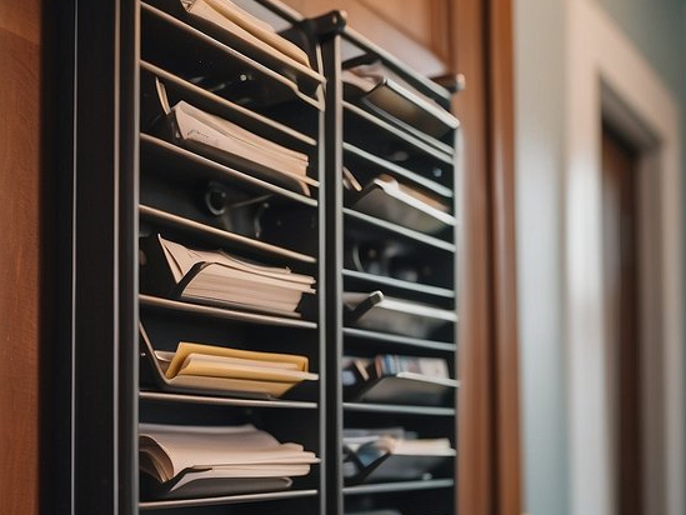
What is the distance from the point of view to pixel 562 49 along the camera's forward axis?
1.96 meters

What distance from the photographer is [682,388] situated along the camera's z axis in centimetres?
297

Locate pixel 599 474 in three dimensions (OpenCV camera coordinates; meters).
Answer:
(0.48, 0.42, 2.04)

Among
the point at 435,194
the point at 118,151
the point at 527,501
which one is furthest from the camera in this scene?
the point at 527,501

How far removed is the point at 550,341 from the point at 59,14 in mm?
1214

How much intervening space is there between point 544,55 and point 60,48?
122 centimetres

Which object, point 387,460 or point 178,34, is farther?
point 387,460

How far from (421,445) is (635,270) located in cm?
195

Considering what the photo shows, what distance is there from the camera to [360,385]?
1.01 metres

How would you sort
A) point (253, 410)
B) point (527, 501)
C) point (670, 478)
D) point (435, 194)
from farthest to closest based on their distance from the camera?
point (670, 478) > point (527, 501) > point (435, 194) > point (253, 410)

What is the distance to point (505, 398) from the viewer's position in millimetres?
1477

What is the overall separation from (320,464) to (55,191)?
1.09 feet

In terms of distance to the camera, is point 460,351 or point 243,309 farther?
point 460,351

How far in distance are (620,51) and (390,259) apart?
136 cm

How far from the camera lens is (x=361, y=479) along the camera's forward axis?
1009 mm

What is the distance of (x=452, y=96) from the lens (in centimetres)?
141

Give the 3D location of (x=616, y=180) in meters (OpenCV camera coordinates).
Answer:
(0.69, -0.19, 2.81)

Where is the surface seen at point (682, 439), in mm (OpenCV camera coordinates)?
(915, 500, 2950)

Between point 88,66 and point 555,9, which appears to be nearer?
point 88,66

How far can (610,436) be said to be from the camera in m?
2.48

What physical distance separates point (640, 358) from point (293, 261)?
86.9 inches

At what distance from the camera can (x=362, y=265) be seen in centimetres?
113

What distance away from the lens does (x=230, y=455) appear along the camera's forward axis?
0.77 m
